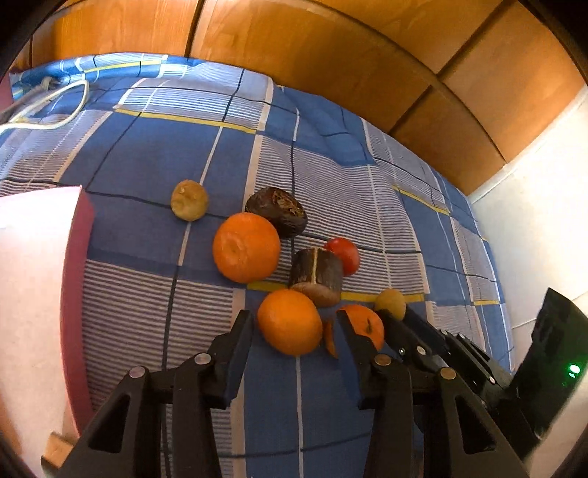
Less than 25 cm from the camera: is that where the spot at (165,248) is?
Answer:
yep
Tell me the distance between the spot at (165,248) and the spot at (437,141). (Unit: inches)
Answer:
I'd say 20.0 in.
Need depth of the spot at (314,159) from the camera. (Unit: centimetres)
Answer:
Its depth is about 21.9 cm.
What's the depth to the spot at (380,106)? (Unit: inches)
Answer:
Approximately 12.1 in.
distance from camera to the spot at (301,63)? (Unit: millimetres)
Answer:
244 mm from the camera.
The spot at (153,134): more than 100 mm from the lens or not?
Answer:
yep
